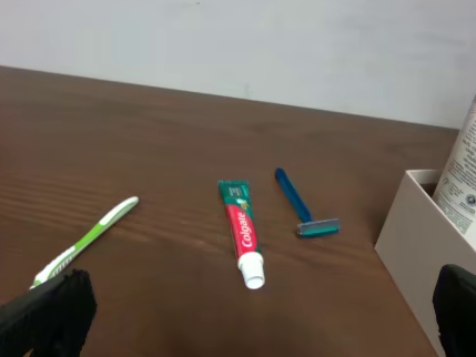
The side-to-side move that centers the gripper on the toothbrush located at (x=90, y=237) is 0.15m left.
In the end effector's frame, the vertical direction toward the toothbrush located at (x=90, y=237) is down.
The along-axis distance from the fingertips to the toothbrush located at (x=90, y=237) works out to 0.18m.
